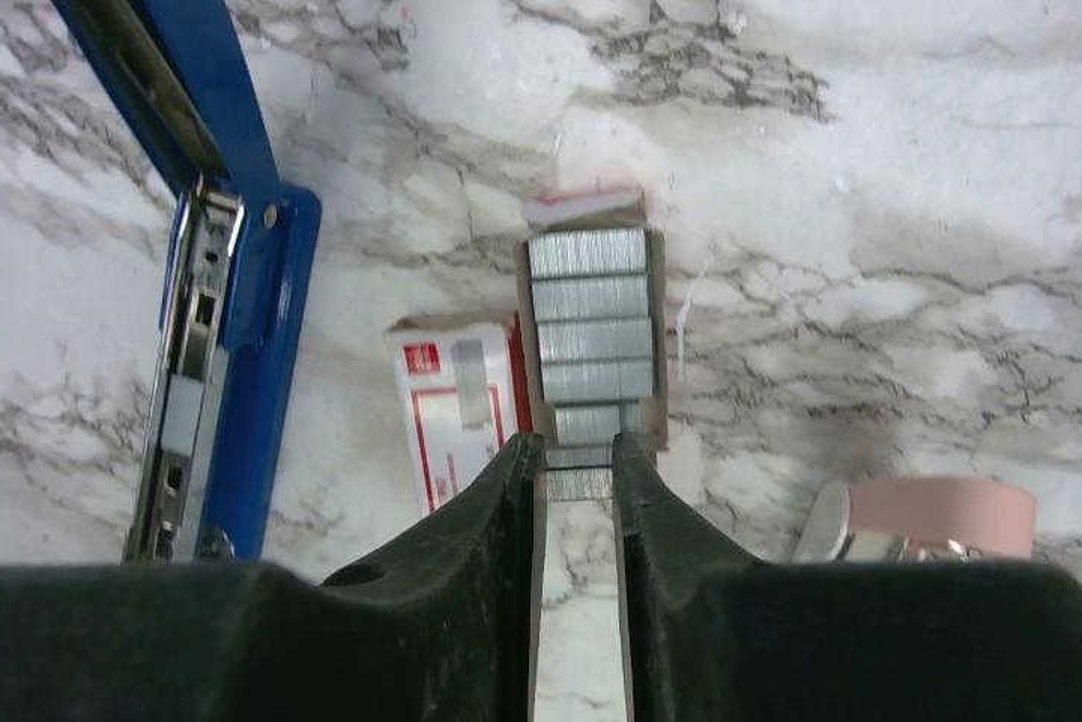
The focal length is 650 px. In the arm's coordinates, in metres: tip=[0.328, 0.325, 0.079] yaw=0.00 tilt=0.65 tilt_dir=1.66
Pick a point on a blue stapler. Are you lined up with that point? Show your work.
Blue stapler: at (158, 44)
Where the gripper would land, going straight down: (597, 384)
Gap right in the image ~ -0.080 m
Gap up in the image ~ 0.085 m
Image right, in the arm's axes = (cos(yaw), sin(yaw)) = (cos(0.00), sin(0.00)) = (1.000, 0.000)
Image up, in the arm's axes = (-sin(yaw), cos(yaw)) = (0.000, 1.000)
Move = gap right * image right + gap up * image up = -0.080 * (1.000, 0.000) + 0.085 * (0.000, 1.000) = (-0.080, 0.085) m
Target = tip + move = (0.328, 0.325) + (-0.080, 0.085) = (0.248, 0.410) m
Distance to move = sqrt((-0.080)**2 + 0.085**2) = 0.117 m
Lined up (within 0.02 m)? 0.117 >= 0.02, so no
